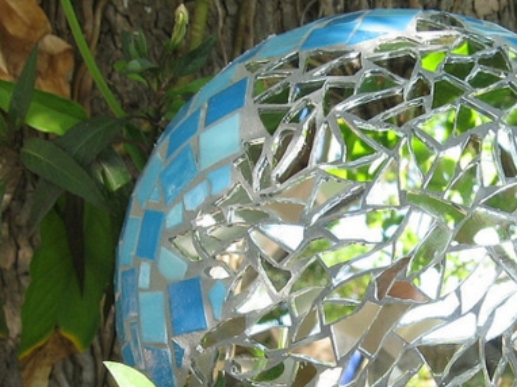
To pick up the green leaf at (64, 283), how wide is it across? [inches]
1.6

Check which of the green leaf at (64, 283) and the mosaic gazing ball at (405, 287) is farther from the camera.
green leaf

